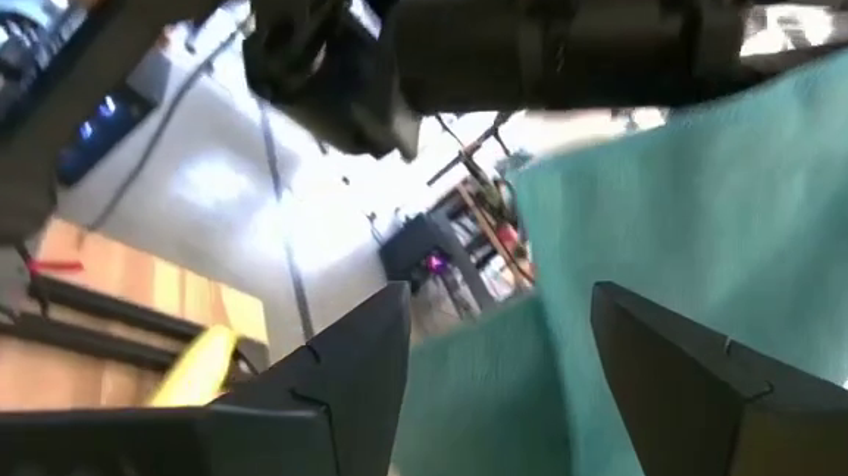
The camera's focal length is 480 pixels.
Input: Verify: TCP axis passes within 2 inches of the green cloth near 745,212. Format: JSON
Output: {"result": false}
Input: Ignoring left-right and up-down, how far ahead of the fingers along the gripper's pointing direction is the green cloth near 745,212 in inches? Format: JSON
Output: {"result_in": 2}
